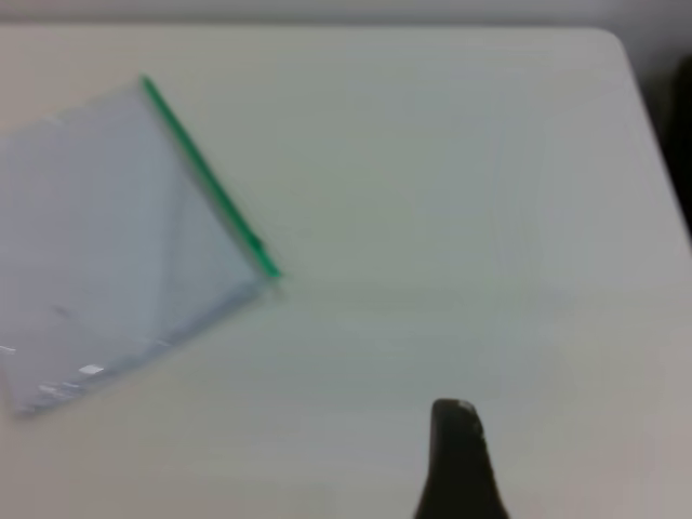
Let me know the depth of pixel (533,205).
23.6 inches

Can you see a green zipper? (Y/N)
Y

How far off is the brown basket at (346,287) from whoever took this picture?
Not visible

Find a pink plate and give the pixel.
Not in this picture

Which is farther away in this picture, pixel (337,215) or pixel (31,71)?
Pixel (31,71)

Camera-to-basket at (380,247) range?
Not in frame

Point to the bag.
(109,237)

